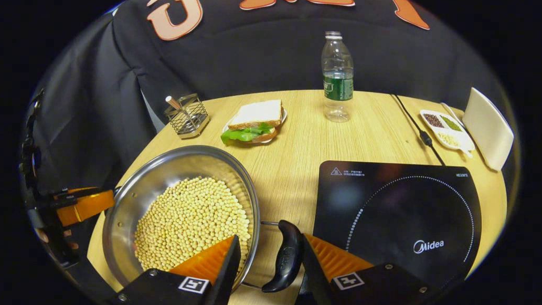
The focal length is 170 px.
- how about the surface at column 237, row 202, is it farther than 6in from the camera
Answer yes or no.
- yes
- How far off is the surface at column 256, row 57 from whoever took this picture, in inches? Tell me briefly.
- The surface at column 256, row 57 sits about 18.6in away.
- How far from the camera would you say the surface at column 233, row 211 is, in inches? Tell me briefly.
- The surface at column 233, row 211 sits about 8.0in away.
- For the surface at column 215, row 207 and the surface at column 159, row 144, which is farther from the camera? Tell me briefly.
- My answer is the surface at column 159, row 144.
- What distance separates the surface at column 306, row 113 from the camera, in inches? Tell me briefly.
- Close to 16.1in.
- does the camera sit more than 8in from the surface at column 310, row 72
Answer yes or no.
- yes
